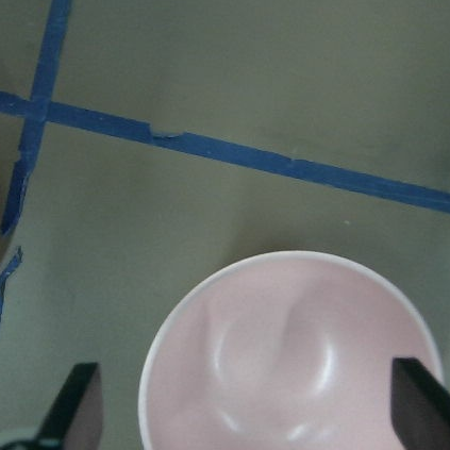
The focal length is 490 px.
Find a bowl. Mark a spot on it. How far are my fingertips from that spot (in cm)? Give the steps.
Where the fingertips would meet: pixel (243, 374), depth ≈ 16.0 cm
Bowl: pixel (271, 359), depth ≈ 24.8 cm
Forward = object depth - fingertip depth = 24.8 - 16.0 = 8.8 cm
Right of the fingertips ≈ 2.1 cm
Down from the fingertips ≈ 2.4 cm
Distance = sqrt(forward^2 + right^2 + down^2) = sqrt(8.8^2 + 2.1^2 + 2.4^2) = 9.4 cm
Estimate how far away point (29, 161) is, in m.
0.239
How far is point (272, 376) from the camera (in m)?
0.249
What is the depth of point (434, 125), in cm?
24.4
